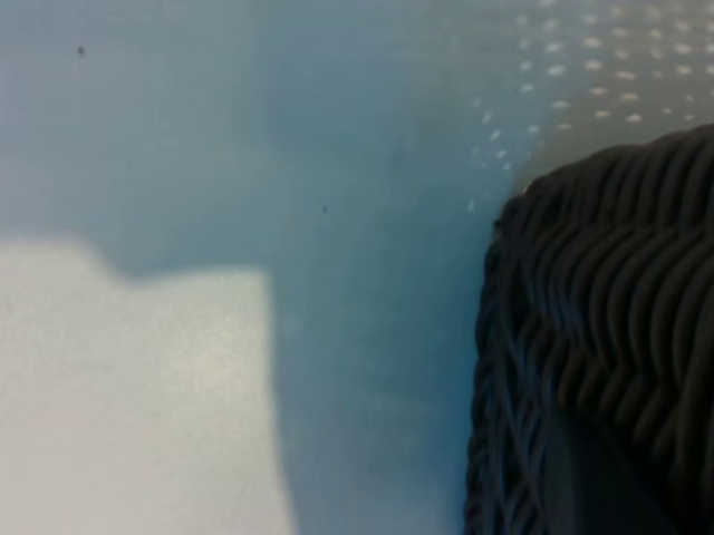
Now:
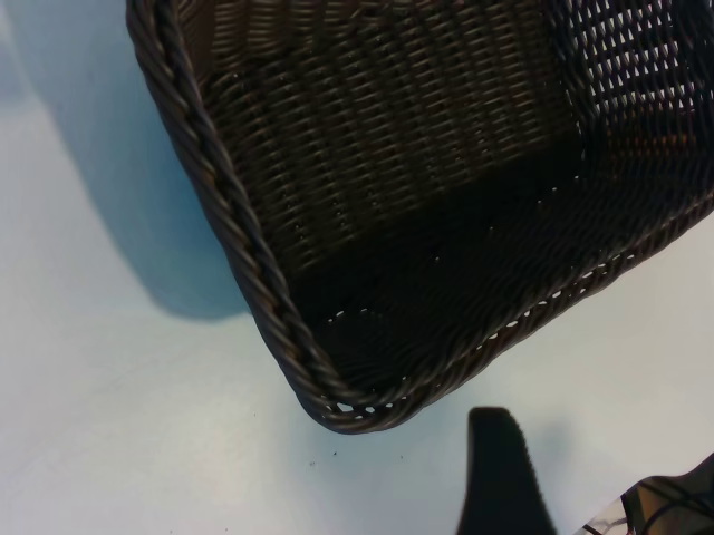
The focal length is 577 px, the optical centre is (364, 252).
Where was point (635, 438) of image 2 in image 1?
out of view
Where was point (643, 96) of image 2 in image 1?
out of view
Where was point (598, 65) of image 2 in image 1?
out of view
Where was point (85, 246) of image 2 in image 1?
out of view
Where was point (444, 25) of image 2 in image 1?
out of view
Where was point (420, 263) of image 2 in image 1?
out of view
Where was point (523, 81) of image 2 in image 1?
out of view
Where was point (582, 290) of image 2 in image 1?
out of view
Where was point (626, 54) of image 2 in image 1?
out of view
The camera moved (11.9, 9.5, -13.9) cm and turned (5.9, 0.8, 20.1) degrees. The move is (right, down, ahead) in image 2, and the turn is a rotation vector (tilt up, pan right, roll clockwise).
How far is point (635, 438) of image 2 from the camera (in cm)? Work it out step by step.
Match in image 1: out of view, so can't triangulate
Depth by eye ≈ 39.1 cm
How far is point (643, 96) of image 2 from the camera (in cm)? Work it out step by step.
Match in image 1: out of view, so can't triangulate
Depth by eye ≈ 29.6 cm
